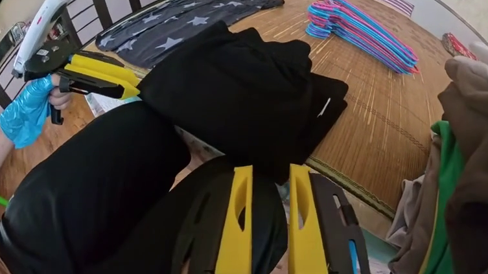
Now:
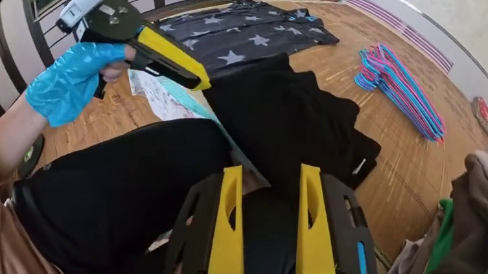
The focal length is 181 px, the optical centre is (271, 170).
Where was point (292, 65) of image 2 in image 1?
[232, 30]
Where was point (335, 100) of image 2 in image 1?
[281, 46]
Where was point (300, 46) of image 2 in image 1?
[242, 15]
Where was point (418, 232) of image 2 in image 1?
[416, 170]
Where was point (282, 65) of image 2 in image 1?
[217, 31]
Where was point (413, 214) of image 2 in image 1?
[405, 151]
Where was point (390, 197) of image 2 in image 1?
[372, 137]
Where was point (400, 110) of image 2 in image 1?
[363, 51]
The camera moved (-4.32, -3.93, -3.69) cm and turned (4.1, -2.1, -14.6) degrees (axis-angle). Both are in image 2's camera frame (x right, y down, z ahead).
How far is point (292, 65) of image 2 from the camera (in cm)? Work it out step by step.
Match in image 1: (232, 30)
Lens distortion: too large to triangulate
Depth by eye ≈ 39.2 cm
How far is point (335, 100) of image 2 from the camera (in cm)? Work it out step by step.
Match in image 1: (281, 46)
Lens distortion: too large to triangulate
Depth by eye ≈ 29.6 cm
